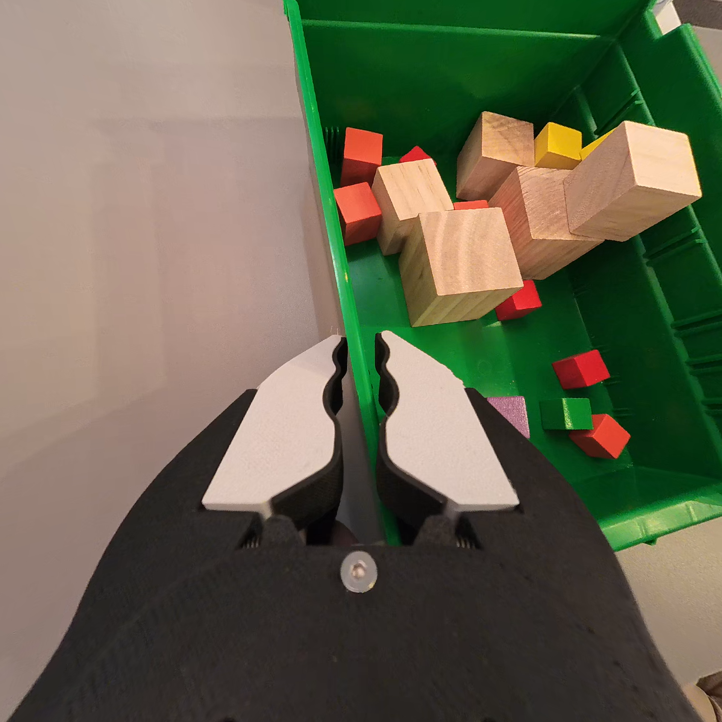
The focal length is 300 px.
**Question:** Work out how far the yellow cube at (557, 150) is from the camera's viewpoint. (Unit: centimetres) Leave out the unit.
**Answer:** 19.5

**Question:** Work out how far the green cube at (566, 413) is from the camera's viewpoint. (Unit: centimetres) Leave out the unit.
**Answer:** 19.0

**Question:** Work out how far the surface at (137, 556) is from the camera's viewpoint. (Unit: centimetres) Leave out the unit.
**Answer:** 5.4

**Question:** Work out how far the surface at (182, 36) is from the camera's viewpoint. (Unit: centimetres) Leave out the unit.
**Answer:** 23.3

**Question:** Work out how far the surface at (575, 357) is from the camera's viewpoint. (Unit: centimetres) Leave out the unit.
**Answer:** 20.1

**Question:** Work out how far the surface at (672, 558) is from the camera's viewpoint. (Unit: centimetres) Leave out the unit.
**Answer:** 20.6

